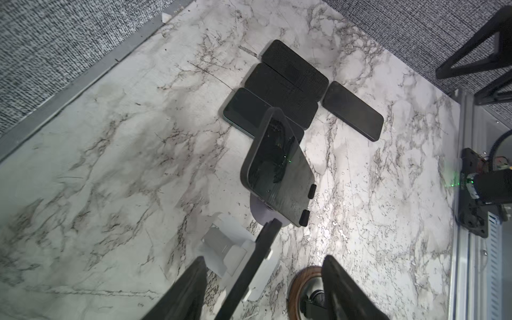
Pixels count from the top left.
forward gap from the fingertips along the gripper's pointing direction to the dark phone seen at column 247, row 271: 8 millimetres
